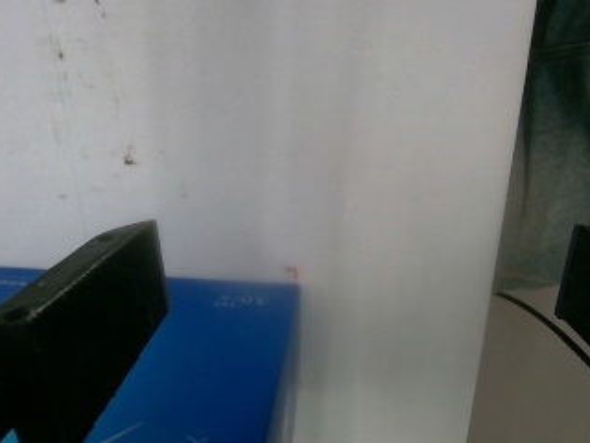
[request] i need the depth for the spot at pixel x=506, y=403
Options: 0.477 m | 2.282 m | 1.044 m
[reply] 1.044 m
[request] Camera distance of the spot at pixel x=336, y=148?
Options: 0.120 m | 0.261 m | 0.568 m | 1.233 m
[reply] 0.261 m
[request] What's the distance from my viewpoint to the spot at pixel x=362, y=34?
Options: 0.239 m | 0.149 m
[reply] 0.239 m
